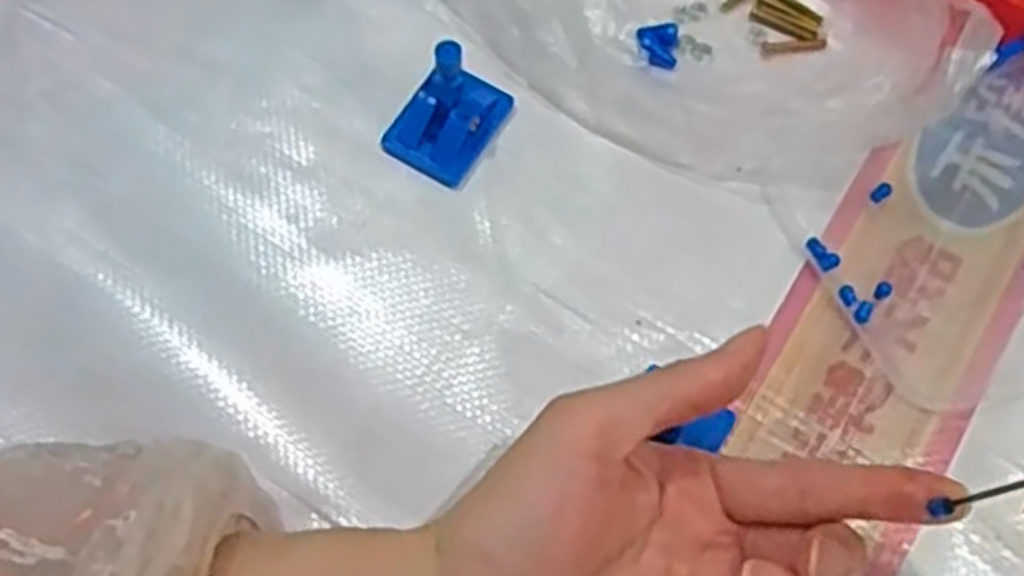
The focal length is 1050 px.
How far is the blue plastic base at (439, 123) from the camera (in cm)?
38.1
